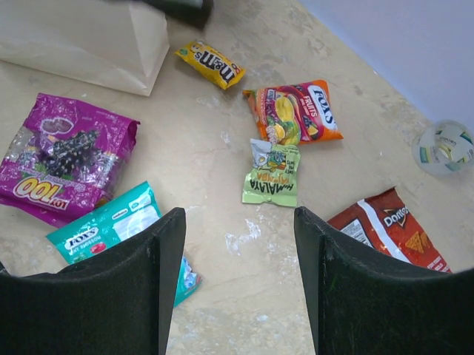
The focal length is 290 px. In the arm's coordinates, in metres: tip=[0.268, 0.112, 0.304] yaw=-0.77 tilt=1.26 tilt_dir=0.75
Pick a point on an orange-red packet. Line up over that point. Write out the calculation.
Orange-red packet: at (293, 114)
Where the gripper would land: (210, 262)
Offset right in the picture ≈ 0.127 m
Offset up in the picture ≈ 0.236 m
Picture right, in the arm's axes = (cos(yaw), sin(yaw)) = (cos(-0.77), sin(-0.77)) = (0.718, -0.696)
Picture up, in the arm's axes = (-sin(yaw), cos(yaw)) = (0.696, 0.718)
Move = offset right · picture right + offset up · picture up = 0.127 · (0.718, -0.696) + 0.236 · (0.696, 0.718) = (0.255, 0.081) m
Target = tip + move = (0.268, 0.112) + (0.255, 0.081) = (0.523, 0.193) m
Length of the move = √(0.255² + 0.081²) = 0.268 m
Lined up to begin with (within 0.02 m)? 0.268 ≥ 0.02, so no
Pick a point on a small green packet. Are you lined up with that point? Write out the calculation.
Small green packet: at (270, 183)
Where the gripper would land: (210, 262)
Offset right in the picture ≈ 0.089 m
Offset up in the picture ≈ 0.121 m
Picture right, in the arm's axes = (cos(yaw), sin(yaw)) = (cos(-0.77), sin(-0.77)) = (0.718, -0.696)
Picture up, in the arm's axes = (-sin(yaw), cos(yaw)) = (0.696, 0.718)
Move = offset right · picture right + offset up · picture up = 0.089 · (0.718, -0.696) + 0.121 · (0.696, 0.718) = (0.148, 0.025) m
Target = tip + move = (0.268, 0.112) + (0.148, 0.025) = (0.416, 0.137) m
Length of the move = √(0.148² + 0.025²) = 0.150 m
Lined up (within 0.02 m)? 0.150 ≥ 0.02, so no
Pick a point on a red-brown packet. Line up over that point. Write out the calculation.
Red-brown packet: at (379, 221)
Where the gripper would land: (210, 262)
Offset right in the picture ≈ 0.266 m
Offset up in the picture ≈ 0.064 m
Picture right, in the arm's axes = (cos(yaw), sin(yaw)) = (cos(-0.77), sin(-0.77)) = (0.718, -0.696)
Picture up, in the arm's axes = (-sin(yaw), cos(yaw)) = (0.696, 0.718)
Move = offset right · picture right + offset up · picture up = 0.266 · (0.718, -0.696) + 0.064 · (0.696, 0.718) = (0.236, -0.139) m
Target = tip + move = (0.268, 0.112) + (0.236, -0.139) = (0.504, -0.027) m
Length of the move = √(0.236² + (-0.139)²) = 0.274 m
Lined up to begin with (within 0.02 m)? 0.274 ≥ 0.02, so no
